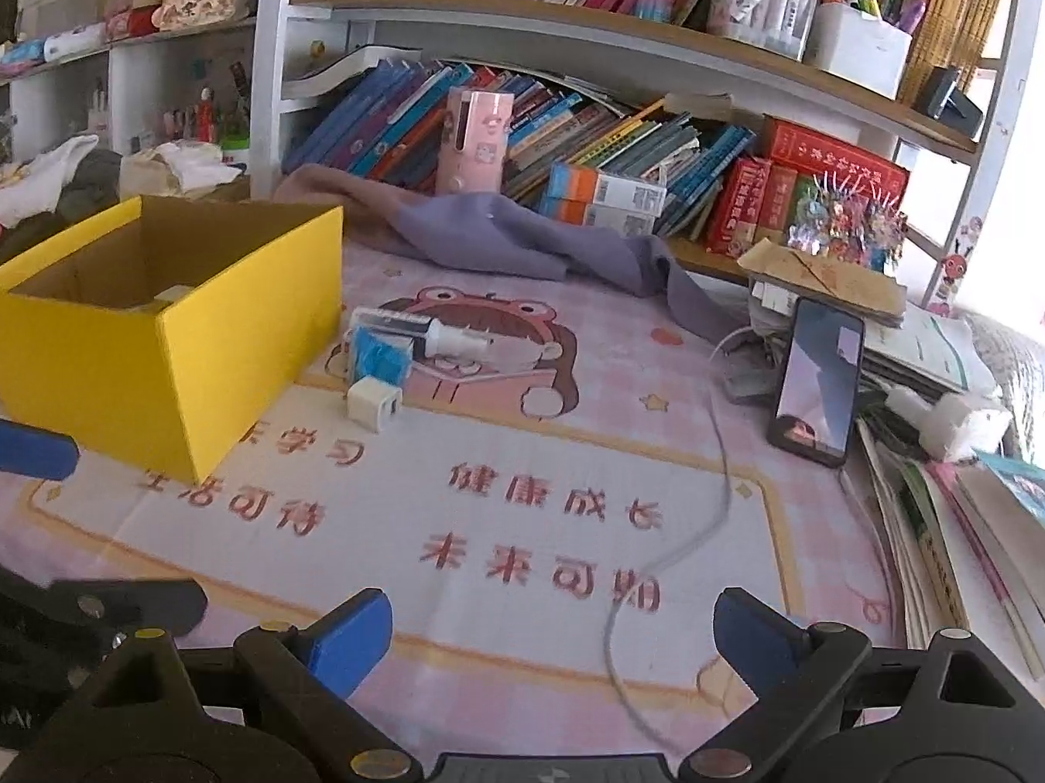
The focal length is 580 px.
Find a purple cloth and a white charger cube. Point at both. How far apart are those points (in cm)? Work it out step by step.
Purple cloth: at (538, 245), depth ≈ 62.1 cm
White charger cube: at (375, 405), depth ≈ 36.4 cm
Difference in the image plane ≈ 22.8 cm
Depth difference = 62.1 − 36.4 = 25.7 cm
Distance = √(difference in the image plane² + depth difference²) = √(22.8² + 25.7²) = 34.4 cm
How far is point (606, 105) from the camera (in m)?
0.632
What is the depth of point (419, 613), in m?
0.275
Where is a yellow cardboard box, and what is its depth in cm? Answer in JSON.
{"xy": [253, 330], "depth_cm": 32.8}
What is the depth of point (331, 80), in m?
0.608
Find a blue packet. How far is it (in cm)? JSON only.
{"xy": [382, 357], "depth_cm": 39.5}
